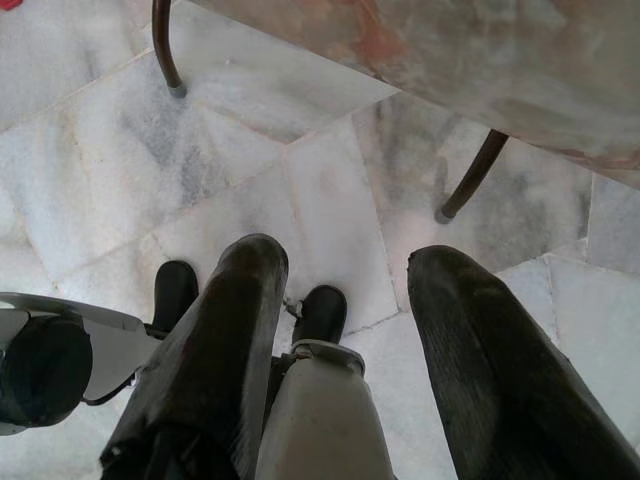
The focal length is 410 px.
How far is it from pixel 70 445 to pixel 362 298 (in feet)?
1.86

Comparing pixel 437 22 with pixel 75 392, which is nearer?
pixel 437 22

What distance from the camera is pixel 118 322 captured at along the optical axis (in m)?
0.40

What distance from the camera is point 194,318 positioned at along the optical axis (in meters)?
0.07

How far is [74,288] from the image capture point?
692 millimetres

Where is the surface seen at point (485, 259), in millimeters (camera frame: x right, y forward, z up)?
(260, 639, -38)

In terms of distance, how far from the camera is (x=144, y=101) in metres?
0.67

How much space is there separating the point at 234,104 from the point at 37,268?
1.462 feet

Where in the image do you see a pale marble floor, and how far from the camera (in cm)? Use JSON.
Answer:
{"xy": [301, 190], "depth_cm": 65.2}

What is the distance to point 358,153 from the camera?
0.65 meters

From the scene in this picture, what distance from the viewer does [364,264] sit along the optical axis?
64.7 cm

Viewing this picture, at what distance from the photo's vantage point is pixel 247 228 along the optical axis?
25.92 inches

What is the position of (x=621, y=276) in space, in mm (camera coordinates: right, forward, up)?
(468, 628, -63)

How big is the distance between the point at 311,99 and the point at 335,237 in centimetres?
22.4

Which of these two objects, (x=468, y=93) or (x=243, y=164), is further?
(x=243, y=164)

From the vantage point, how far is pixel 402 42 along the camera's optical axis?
0.29 m

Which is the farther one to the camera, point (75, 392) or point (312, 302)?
point (312, 302)

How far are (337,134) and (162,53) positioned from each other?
278mm
